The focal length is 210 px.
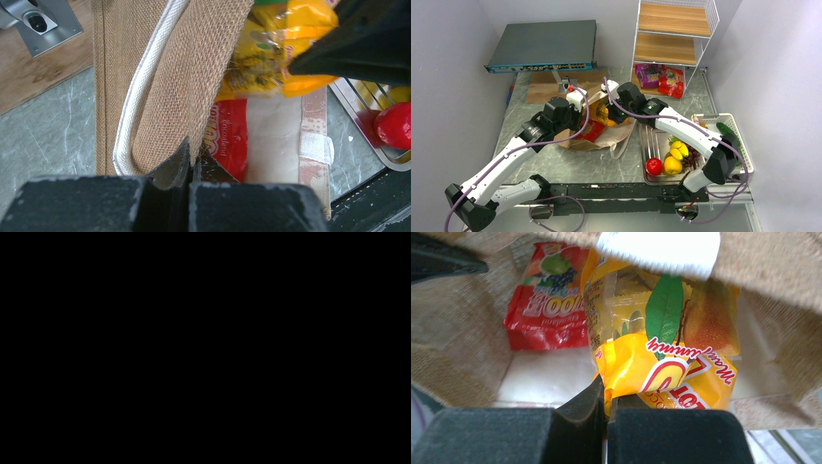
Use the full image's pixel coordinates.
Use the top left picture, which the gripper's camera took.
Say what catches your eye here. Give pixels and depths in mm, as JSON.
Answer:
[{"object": "cream-white handle", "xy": [138, 97], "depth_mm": 156}]

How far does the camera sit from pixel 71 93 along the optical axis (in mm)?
378

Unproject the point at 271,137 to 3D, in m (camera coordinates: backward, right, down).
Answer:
(-0.264, 0.084, 0.026)

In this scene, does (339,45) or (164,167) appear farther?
(339,45)

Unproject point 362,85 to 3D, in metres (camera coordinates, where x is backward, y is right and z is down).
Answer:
(-0.384, 0.293, -0.060)

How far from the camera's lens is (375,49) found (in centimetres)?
12.6

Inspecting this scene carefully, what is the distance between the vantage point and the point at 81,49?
37.7cm

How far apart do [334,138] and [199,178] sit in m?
0.375

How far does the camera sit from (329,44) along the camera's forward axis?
0.132 meters

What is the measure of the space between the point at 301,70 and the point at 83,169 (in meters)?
0.370

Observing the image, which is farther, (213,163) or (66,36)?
(66,36)

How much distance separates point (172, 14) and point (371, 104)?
409mm

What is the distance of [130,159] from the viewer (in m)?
0.165

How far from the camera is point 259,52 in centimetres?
16.5

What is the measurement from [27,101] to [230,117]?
371 mm

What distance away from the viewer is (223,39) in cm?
10.4

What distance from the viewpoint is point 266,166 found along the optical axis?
25.7 cm

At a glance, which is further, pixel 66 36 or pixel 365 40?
pixel 66 36
